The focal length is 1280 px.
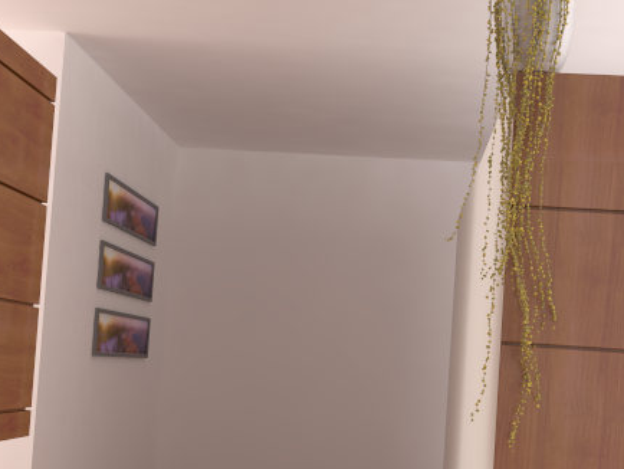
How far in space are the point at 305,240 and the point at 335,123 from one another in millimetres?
1306

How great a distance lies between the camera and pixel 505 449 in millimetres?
3686

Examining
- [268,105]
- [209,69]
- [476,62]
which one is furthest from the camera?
[268,105]

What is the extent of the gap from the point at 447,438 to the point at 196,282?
93.0 inches

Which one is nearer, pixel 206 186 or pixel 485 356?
pixel 485 356

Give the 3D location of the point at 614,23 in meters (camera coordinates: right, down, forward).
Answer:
(1.17, -0.82, 5.05)

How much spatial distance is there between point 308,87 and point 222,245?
2.29 m

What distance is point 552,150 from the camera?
3768mm

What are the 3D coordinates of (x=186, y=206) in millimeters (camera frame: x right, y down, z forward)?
(-853, -189, 8620)

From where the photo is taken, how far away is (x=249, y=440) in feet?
27.6

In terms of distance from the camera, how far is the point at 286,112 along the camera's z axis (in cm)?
723

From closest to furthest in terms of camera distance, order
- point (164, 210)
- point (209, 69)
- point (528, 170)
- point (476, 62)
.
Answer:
point (528, 170), point (476, 62), point (209, 69), point (164, 210)

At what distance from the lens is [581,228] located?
12.3 ft

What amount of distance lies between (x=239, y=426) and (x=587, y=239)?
16.5 ft

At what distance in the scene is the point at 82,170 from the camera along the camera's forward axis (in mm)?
6116

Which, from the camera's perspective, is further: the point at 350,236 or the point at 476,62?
the point at 350,236

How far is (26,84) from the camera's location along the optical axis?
3934 mm

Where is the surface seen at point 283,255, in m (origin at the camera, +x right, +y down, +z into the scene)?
(-0.19, 0.14, 8.54)

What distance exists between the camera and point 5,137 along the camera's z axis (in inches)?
148

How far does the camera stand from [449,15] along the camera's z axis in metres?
5.06

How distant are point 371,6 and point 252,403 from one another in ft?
13.3

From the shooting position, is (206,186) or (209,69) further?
(206,186)

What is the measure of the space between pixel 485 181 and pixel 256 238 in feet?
12.1
